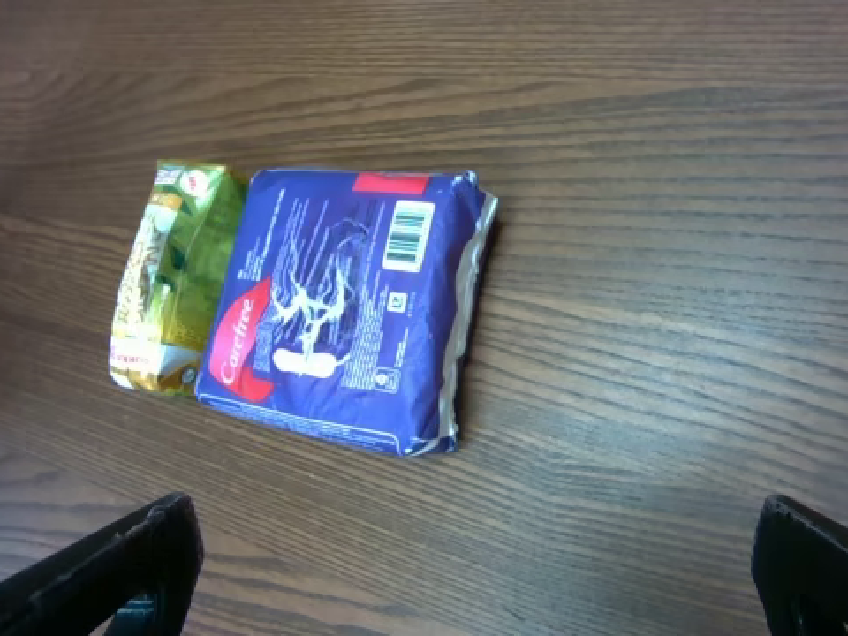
gripper moves left: farther from the packet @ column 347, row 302?
Answer:
No.
is the barcode within 50 cm of the gripper fingertips, measured straight-line?
Answer:
Yes.
If the gripper travels 30 cm the way it's pointing, do its fingertips pass the point level with the packet?
Answer:
Yes.
